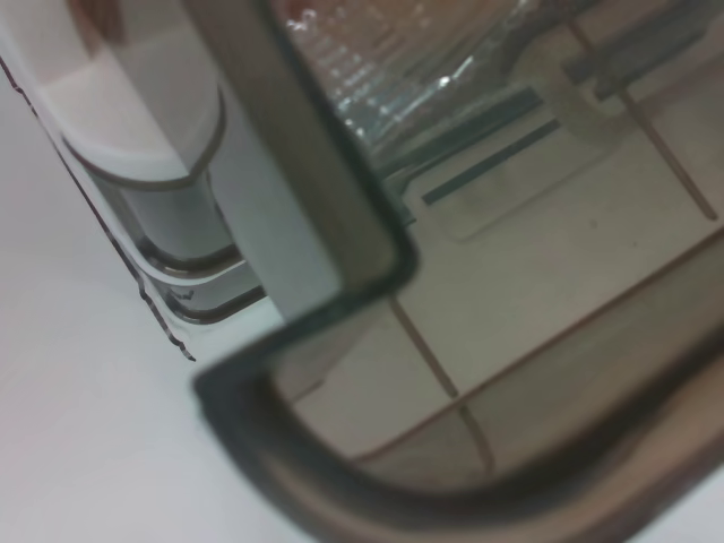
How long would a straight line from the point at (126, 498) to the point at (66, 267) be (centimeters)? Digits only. 11.1
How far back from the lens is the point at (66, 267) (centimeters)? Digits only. 32.8
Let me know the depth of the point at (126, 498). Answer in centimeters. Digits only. 32.1
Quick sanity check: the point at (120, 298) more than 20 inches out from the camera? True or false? False.
